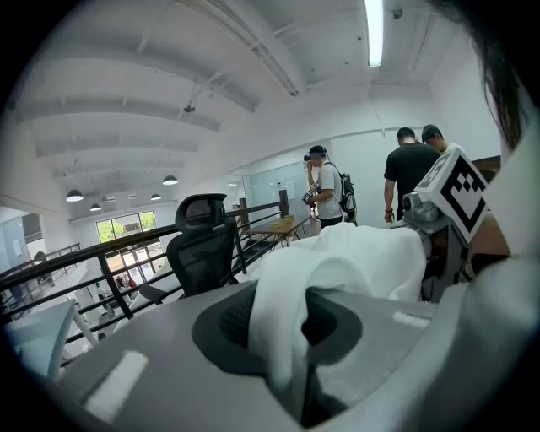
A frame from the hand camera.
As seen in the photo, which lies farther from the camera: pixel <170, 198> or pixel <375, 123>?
Pixel <170, 198>.

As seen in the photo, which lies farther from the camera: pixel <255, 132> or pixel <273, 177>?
Pixel <273, 177>.

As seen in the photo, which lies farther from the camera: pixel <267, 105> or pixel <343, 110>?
Pixel <267, 105>.

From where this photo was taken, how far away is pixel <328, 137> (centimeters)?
Roughly 213 cm.

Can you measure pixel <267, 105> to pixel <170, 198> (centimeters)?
Roughly 673 cm.

